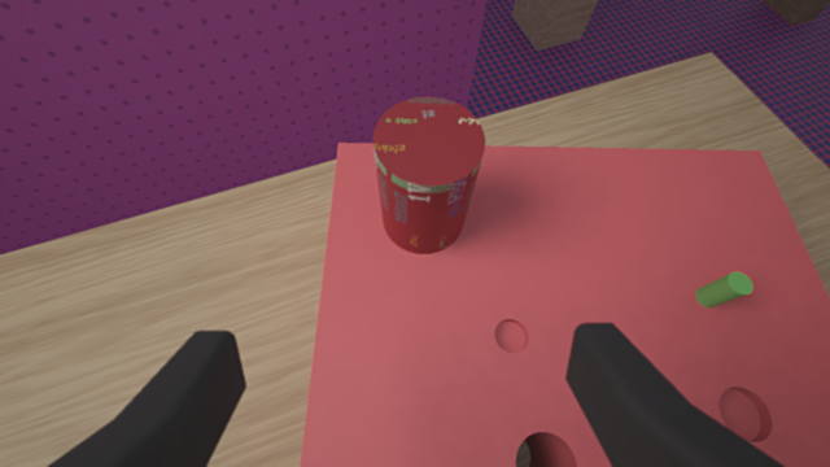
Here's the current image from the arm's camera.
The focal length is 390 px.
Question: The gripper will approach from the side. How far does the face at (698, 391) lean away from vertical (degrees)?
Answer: 90

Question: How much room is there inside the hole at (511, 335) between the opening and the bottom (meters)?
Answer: 0.004

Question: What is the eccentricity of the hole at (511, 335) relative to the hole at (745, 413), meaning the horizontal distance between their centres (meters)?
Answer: 0.083

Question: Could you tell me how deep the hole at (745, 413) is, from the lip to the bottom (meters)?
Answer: 0.005

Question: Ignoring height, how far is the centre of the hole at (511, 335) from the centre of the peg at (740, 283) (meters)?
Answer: 0.081

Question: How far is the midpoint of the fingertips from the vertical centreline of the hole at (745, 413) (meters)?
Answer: 0.118

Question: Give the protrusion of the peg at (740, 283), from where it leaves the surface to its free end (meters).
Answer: 0.017

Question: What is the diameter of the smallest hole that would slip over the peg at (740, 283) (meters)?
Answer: 0.009

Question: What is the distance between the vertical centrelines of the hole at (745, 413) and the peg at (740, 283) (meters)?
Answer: 0.042

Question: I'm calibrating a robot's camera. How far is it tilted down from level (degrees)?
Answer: 64

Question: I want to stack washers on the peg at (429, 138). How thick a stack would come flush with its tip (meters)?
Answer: 0.051

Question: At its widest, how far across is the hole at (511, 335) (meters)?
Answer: 0.013

